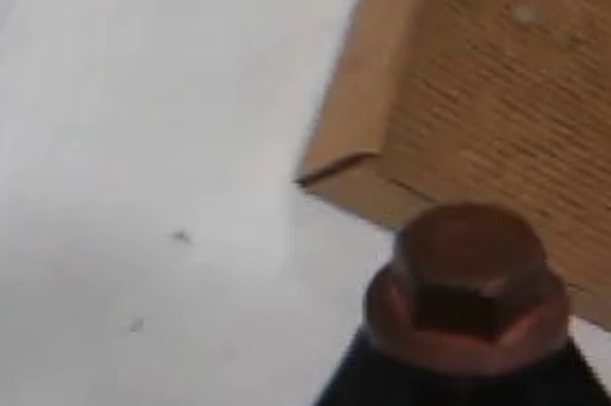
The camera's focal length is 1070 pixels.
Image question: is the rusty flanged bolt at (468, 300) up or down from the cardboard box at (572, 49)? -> down
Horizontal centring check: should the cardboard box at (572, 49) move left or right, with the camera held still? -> left
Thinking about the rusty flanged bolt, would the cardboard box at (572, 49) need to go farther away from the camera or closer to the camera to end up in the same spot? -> closer
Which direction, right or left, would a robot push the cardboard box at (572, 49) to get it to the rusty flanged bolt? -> left
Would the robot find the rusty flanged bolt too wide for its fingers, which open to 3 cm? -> no
